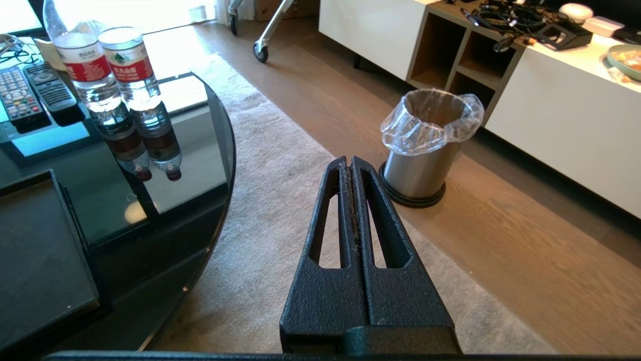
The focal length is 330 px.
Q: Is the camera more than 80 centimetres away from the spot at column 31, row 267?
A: no
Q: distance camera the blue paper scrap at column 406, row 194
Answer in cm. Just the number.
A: not in the image
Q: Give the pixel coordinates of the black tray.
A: column 35, row 260
